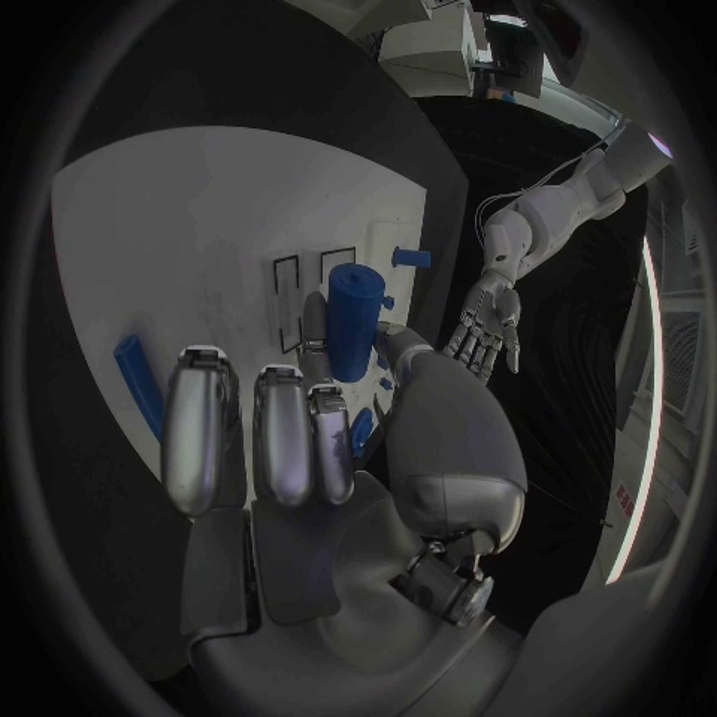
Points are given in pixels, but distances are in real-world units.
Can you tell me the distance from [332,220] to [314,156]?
0.147 feet

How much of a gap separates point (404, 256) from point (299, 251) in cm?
14.4

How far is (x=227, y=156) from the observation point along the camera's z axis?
7.5 centimetres

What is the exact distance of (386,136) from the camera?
0.547ft

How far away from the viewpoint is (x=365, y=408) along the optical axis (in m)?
0.336

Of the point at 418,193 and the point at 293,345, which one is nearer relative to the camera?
the point at 293,345

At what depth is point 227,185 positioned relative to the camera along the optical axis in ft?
0.270

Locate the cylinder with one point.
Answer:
(354, 320)

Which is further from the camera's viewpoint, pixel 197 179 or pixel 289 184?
pixel 289 184

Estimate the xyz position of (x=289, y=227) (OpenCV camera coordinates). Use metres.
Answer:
(-0.045, -0.072, 0.124)

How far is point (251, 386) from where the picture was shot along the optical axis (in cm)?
14.1

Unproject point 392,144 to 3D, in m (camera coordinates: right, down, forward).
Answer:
(0.043, -0.196, 0.178)

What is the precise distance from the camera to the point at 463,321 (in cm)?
31.8

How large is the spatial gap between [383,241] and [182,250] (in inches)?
7.59

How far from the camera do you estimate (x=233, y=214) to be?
91mm

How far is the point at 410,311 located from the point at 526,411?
0.714 metres

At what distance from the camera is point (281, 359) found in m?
0.157

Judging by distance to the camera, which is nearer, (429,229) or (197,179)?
(197,179)
